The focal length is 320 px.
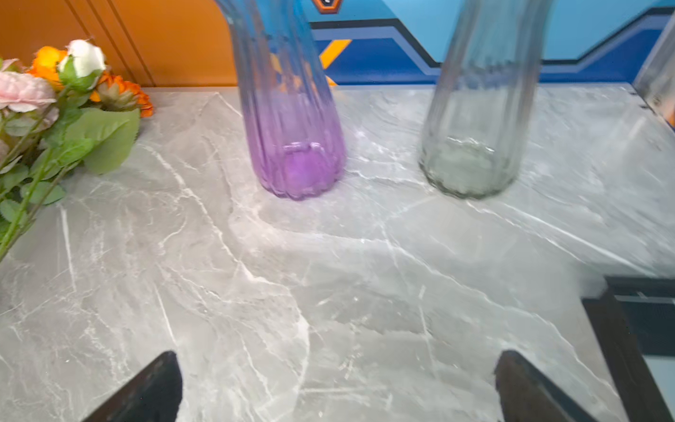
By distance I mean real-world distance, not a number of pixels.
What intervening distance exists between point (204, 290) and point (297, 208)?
11.8 centimetres

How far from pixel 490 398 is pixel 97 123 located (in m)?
0.508

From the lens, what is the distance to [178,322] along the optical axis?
0.946 ft

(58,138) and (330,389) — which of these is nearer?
(330,389)

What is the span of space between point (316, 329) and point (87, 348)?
0.198 m

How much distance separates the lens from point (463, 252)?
300 mm

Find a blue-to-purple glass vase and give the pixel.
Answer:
(282, 80)

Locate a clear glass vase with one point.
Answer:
(484,56)

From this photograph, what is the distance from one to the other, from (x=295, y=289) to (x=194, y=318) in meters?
0.090

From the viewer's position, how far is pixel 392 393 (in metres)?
0.242

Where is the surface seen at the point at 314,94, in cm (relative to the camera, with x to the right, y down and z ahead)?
(-2.1, -10.1, 28.5)

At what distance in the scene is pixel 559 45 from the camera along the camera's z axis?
428 millimetres

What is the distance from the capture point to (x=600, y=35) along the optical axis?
41.0cm

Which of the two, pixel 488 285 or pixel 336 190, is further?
pixel 336 190

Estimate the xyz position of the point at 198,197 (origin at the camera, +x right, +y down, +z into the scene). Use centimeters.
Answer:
(-16.3, -1.7, 37.4)

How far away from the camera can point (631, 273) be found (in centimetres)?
27.4

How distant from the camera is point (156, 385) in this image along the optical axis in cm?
8.6

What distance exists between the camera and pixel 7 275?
1.102ft
